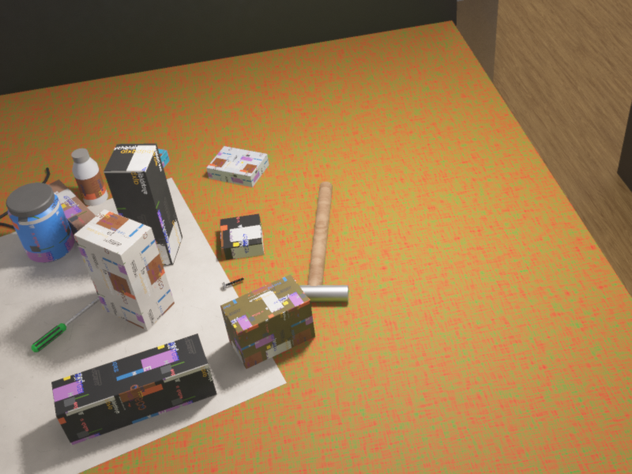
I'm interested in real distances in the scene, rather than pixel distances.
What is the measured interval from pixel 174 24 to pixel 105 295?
80.4 cm

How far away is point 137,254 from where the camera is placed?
1174mm

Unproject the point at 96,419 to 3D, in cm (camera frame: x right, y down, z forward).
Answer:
(-30.4, 25.4, 109.0)

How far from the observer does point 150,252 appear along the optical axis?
119.8 cm

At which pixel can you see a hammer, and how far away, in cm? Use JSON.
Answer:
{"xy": [320, 252], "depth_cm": 131.6}

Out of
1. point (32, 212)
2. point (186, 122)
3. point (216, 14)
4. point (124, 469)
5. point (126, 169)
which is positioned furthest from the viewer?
point (216, 14)

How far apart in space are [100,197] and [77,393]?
517mm

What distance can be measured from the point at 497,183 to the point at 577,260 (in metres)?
0.232

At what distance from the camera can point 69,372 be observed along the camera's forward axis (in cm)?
120.5

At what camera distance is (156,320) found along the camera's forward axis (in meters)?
1.264

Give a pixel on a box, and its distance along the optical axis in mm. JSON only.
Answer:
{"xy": [241, 237], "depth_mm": 1356}

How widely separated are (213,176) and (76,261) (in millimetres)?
308

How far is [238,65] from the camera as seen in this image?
1.855 m

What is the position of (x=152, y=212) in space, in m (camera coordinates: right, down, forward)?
(-0.266, -0.041, 1.281)

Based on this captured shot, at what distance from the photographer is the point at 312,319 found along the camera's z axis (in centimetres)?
118.4

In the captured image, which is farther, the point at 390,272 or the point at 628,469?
the point at 390,272

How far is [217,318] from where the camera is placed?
49.55 inches

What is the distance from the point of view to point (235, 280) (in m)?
1.308
